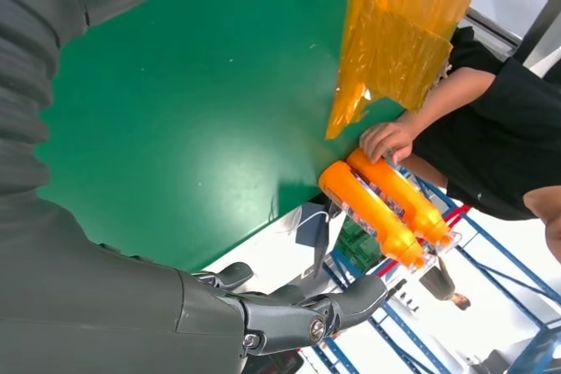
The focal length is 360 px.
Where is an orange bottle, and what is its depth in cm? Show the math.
Pixel: (433, 229)
Edge pixels: (355, 150), (450, 245)
Apparent size = sqrt((450 - 355)^2 + (245 - 150)^2) = 134 px
Actual size: about 22.6 cm
Depth = focal length * actual size / apparent size = 360 * 22.6 / 134 = 60.7 cm
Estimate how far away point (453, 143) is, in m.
0.832
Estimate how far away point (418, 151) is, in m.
0.920
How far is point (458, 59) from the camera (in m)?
0.818
